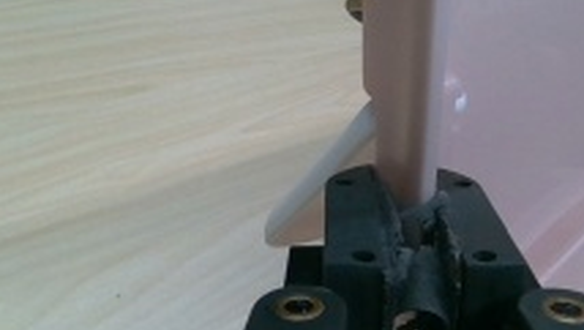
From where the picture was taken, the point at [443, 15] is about 9 centimetres away.
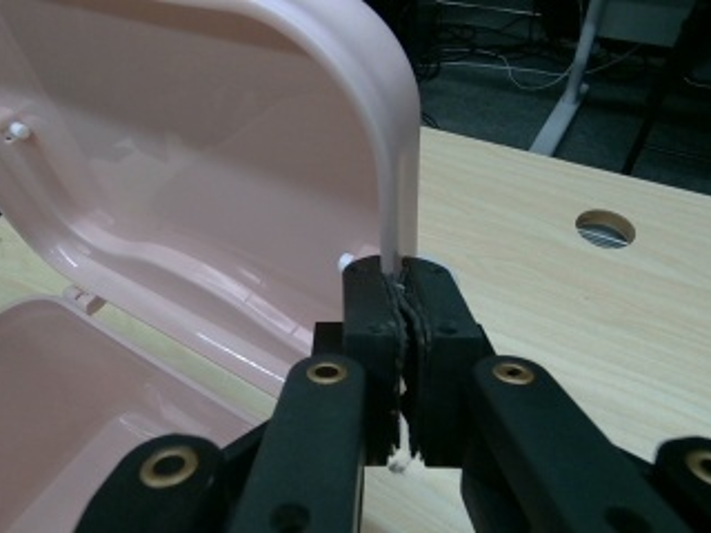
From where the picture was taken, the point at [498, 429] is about 6 centimetres away.
